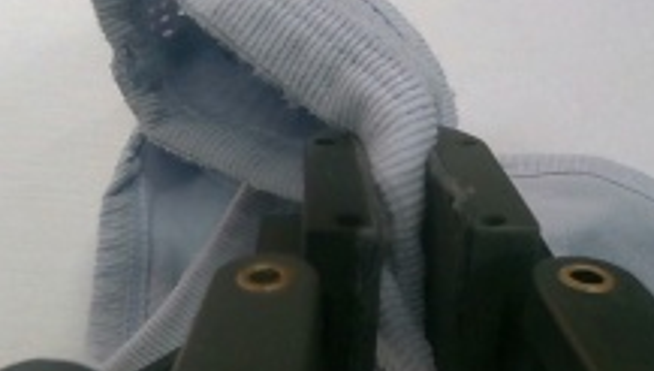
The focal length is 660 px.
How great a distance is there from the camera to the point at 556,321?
72 millimetres

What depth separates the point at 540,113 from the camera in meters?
0.262

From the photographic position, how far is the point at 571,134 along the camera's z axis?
0.260 metres

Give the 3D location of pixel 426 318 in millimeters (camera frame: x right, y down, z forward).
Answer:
(16, 21, 102)

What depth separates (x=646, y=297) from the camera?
75 mm

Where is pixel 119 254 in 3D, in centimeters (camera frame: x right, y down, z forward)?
(-5.8, 2.0, 18.3)

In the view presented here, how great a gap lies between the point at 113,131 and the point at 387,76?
5.11 inches

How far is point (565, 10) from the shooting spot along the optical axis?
29.7cm

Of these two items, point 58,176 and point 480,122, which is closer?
point 58,176

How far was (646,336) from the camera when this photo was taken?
68 millimetres

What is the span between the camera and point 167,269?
182mm

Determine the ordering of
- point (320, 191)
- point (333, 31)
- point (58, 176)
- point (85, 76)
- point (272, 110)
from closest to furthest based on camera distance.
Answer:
1. point (320, 191)
2. point (333, 31)
3. point (272, 110)
4. point (58, 176)
5. point (85, 76)

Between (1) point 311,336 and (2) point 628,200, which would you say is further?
(2) point 628,200

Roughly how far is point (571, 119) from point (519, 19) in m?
0.053

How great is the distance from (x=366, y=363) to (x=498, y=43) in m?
0.216

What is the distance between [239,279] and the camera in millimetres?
79

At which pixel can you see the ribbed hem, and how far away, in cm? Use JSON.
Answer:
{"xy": [308, 25], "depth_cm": 11.6}

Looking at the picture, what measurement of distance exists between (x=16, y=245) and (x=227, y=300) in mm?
138
